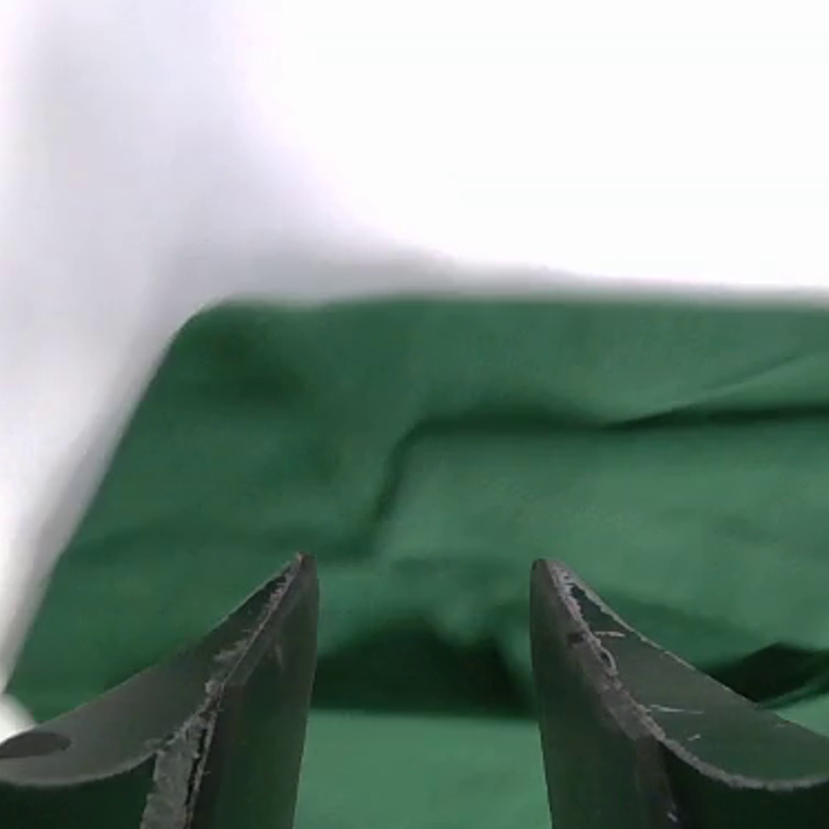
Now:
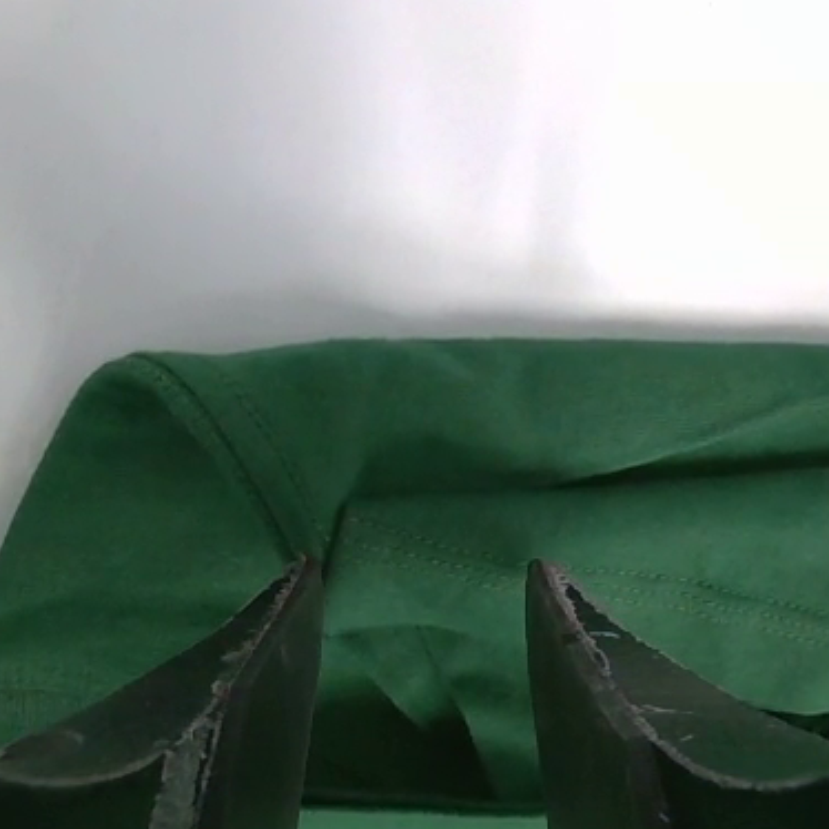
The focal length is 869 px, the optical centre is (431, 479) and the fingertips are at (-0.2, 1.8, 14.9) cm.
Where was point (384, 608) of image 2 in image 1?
[437, 531]
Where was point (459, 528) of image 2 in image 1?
[501, 465]
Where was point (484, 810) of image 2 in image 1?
[521, 721]
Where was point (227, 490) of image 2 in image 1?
[299, 428]
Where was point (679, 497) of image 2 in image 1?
[701, 441]
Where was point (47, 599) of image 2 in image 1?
[144, 522]
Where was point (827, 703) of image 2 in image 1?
out of view
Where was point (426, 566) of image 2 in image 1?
[473, 498]
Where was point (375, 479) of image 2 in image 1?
[431, 417]
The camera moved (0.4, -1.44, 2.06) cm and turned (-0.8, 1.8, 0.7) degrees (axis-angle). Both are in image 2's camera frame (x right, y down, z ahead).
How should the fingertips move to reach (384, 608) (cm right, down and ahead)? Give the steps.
Match in image 1: (437, 531)
Lens distortion: small
Without the rotation = (437, 531) rotated by (0.8, -1.8, -0.7) degrees = (410, 519)
Disparity in y = 519 − 608 = -89 px
Pixels from centre = 519 − 479 = 40 px
Depth = (focal length × move down − pixels from centre × move ahead) / disparity = (869 × (-1.44) − 40 × 2.06) / (-89) = (-1251.36 − 82.4) / (-89) = -1333.76 / (-89) = 15.0 cm
Right of the camera = (x − centre x) × depth / focal length = (384 − 431) × 15.0 / 869 = -0.8 cm
Down from the camera = (y − centre y) × depth / focal length = (608 − 479) × 15.0 / 869 = 2.2 cm
Offset = (right, down, depth) − fingertips = (-0.8, 2.2, 15.0) − (-0.2, 1.8, 14.9) = (-0.6, 0.4, 0.1) cm
If I closed now, would that point be between the fingertips? yes
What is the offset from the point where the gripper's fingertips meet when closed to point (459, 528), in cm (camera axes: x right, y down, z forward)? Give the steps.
Match in image 1: (501, 465)
Lens distortion: small
Without the rotation = (501, 465) rotated by (0.8, -1.8, -0.7) degrees = (473, 452)
Disparity in y = 452 − 528 = -76 px
Pixels from centre = 452 − 479 = -27 px
Depth = (focal length × move down − pixels from centre × move ahead) / disparity = (869 × (-1.44) − (-27) × 2.06) / (-76) = (-1251.36 − (-55.62)) / (-76) = -1195.74 / (-76) = 15.7 cm
Right of the camera = (x − centre x) × depth / focal length = (459 − 431) × 15.7 / 869 = 0.5 cm
Down from the camera = (y − centre y) × depth / focal length = (528 − 479) × 15.7 / 869 = 0.9 cm
Offset = (right, down, depth) − fingertips = (0.5, 0.9, 15.7) − (-0.2, 1.8, 14.9) = (0.7, -0.9, 0.8) cm
If I closed now, would that point be between the fingertips? maybe
